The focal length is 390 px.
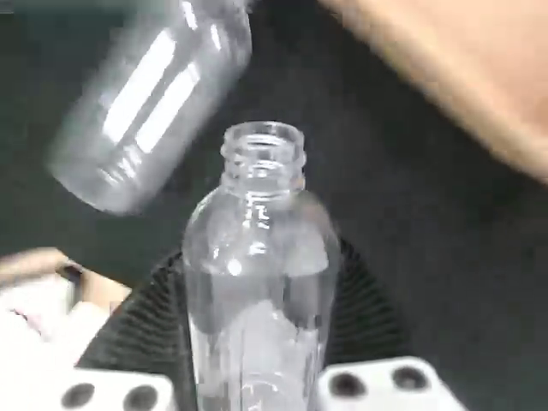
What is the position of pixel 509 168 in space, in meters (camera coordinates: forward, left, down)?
(0.198, -0.122, -0.017)

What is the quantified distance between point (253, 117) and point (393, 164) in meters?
0.073

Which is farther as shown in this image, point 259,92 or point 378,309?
point 259,92

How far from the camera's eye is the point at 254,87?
176 mm

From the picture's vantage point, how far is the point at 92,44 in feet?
0.547

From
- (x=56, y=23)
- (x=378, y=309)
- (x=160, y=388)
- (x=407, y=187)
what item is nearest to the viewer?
(x=160, y=388)

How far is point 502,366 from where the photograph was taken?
25.2 cm

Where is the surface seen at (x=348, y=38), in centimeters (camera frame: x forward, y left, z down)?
(17.0, -3.4, -7.1)

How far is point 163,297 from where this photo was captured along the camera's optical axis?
103 millimetres

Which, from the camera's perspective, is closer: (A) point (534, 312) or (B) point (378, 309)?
(B) point (378, 309)

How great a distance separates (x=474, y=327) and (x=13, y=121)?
27.3 centimetres

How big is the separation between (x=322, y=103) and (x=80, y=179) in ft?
0.355

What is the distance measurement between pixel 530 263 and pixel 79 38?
25.7 centimetres

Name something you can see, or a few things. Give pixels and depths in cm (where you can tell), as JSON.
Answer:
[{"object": "cardboard box", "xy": [462, 77], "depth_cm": 12.7}, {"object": "black table", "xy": [428, 241], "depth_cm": 21.2}, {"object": "clear bottle", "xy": [258, 292]}]

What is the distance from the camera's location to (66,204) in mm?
194

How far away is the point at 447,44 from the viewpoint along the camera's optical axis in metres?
0.170

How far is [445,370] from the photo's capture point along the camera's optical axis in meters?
0.249

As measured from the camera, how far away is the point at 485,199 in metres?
0.204
